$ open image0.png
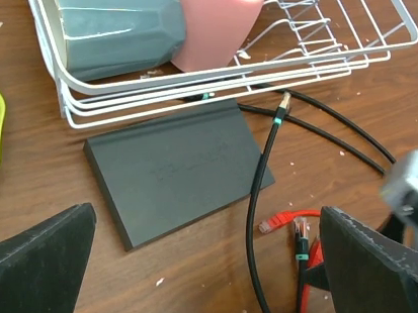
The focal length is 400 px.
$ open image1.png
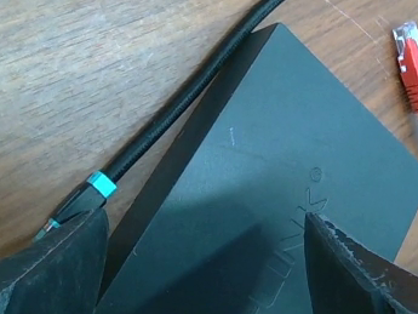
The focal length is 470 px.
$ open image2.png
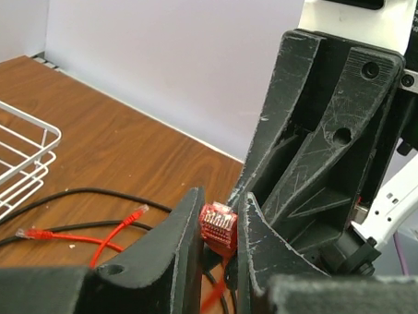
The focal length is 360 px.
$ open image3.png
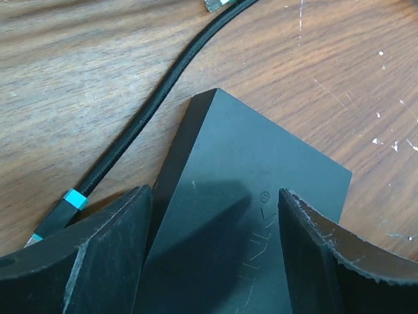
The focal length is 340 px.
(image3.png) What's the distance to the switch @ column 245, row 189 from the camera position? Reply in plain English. The depth is 15.0 centimetres.
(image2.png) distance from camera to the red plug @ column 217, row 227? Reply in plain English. Its depth is about 12.0 centimetres.
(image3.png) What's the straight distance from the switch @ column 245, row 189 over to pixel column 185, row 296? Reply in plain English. Best guess: 4.9 centimetres.
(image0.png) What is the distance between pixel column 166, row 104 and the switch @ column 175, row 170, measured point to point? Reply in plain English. That's roughly 8.2 centimetres.
